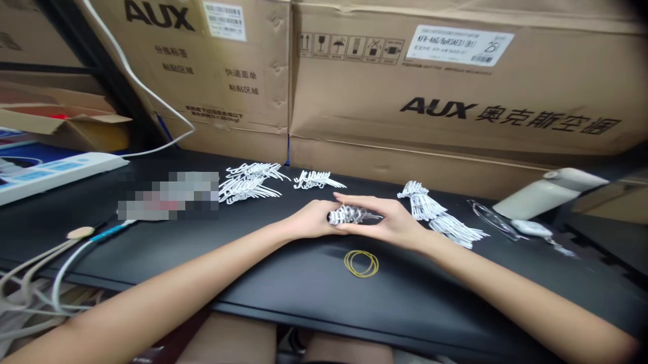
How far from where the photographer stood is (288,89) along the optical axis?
336 mm

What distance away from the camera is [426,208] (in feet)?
1.104

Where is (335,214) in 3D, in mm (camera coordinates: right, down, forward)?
(18, 63, 242)

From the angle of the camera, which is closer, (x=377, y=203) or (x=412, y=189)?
(x=377, y=203)

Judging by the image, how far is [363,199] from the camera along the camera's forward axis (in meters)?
0.232

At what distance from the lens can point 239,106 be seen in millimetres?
375

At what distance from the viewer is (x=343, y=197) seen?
0.249m

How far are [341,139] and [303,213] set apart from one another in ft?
0.904

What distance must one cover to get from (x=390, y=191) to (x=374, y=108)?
0.867 ft

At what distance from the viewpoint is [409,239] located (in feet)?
0.666

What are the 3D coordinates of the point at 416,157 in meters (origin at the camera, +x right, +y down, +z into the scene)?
(0.242, -0.087, 0.415)

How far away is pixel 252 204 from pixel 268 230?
0.137m

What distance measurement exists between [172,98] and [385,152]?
0.554 m

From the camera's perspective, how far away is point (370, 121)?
0.358 meters

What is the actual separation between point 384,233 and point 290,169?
1.350 feet

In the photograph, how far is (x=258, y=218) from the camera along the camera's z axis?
336 mm

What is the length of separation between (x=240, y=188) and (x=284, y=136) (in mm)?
215

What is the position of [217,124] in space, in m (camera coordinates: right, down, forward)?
(-0.278, -0.205, 0.418)

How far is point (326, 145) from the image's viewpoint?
426mm
